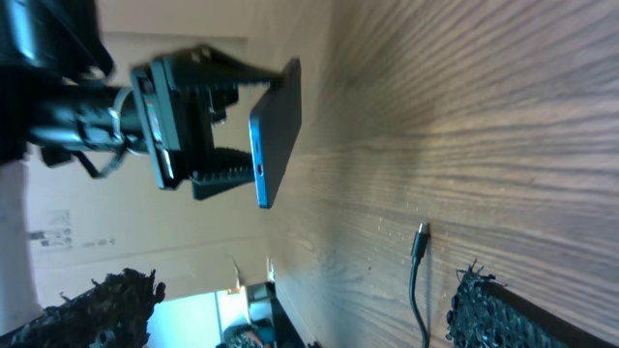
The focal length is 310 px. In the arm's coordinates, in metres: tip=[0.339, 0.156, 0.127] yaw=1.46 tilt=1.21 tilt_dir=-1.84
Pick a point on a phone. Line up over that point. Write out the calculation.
Phone: at (276, 112)
Going straight down, the gripper lands at: (596, 220)
Offset right in the picture ≈ -0.147 m
Offset up in the picture ≈ 0.039 m
Picture right, in the arm's axes = (cos(yaw), sin(yaw)) = (cos(1.46), sin(1.46)) = (0.111, 0.994)
Picture up, in the arm's axes = (-sin(yaw), cos(yaw)) = (-0.994, 0.111)
Move = offset right × picture right + offset up × picture up = -0.147 × (0.111, 0.994) + 0.039 × (-0.994, 0.111) = (-0.055, -0.142) m
New position = tip + move = (0.339, 0.156) + (-0.055, -0.142) = (0.284, 0.014) m
Length of the move = √((-0.055)² + (-0.142)²) = 0.152 m
Already lined up (within 0.02 m)? 0.152 ≥ 0.02, so no
